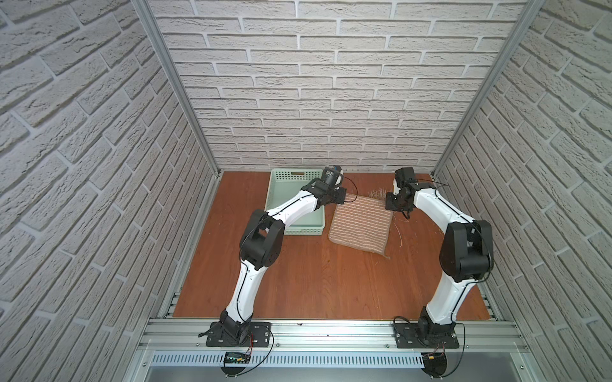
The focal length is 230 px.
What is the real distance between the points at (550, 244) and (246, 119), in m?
1.154
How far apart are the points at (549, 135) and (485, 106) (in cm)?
32.1
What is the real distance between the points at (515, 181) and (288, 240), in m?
0.844
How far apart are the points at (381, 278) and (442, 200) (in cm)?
41.0
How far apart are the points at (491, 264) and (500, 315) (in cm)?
51.9
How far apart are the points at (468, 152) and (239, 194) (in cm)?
107.5
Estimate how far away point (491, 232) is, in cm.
51.5
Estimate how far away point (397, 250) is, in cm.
95.3
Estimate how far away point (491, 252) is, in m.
0.516
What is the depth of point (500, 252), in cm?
83.7
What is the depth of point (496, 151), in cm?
85.7
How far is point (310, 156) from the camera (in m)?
1.201
